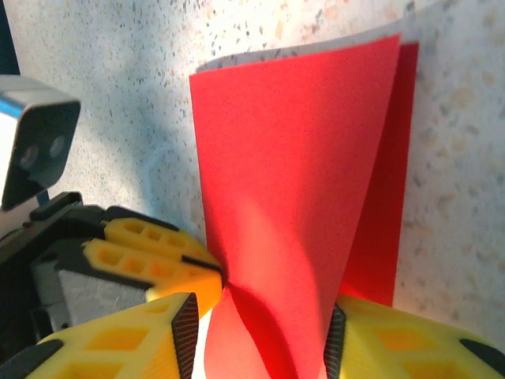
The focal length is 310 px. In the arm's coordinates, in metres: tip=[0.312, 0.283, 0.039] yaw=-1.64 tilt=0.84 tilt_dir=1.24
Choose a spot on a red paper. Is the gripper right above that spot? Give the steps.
Red paper: at (288, 128)
Where the gripper would land: (306, 279)
Error right in the image ~ -0.012 m
Error up in the image ~ 0.051 m
Image right, in the arm's axes = (cos(yaw), sin(yaw)) = (cos(-1.64), sin(-1.64)) = (-0.069, -0.998)
Image up, in the arm's axes = (-sin(yaw), cos(yaw)) = (0.998, -0.069)
Move = error right * image right + error up * image up = -0.012 * (-0.069, -0.998) + 0.051 * (0.998, -0.069) = (0.052, 0.008) m
Target = tip + move = (0.312, 0.283) + (0.052, 0.008) = (0.364, 0.291) m
Length of the move = sqrt(0.052**2 + 0.008**2) = 0.053 m
Lined up (within 0.02 m)? 0.053 >= 0.02, so no
